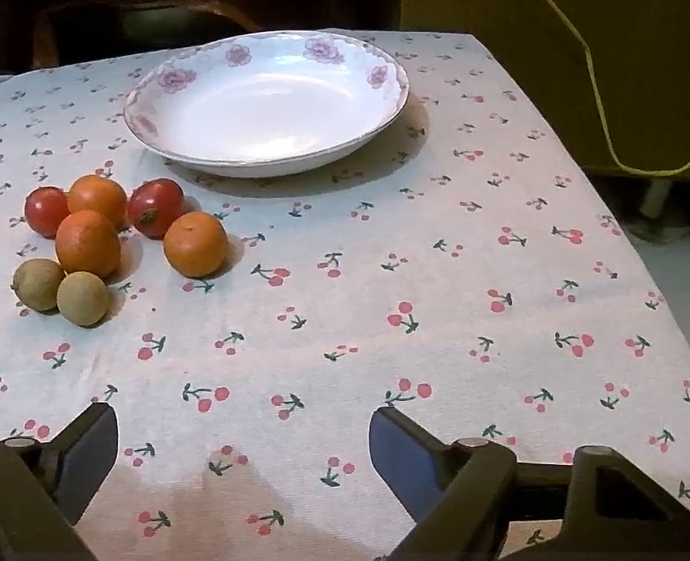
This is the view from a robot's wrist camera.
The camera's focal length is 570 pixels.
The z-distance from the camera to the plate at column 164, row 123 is 35 cm.
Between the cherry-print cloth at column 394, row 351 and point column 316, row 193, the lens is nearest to the cherry-print cloth at column 394, row 351.
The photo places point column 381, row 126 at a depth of 30 cm.
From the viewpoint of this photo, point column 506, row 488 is 8 cm away.
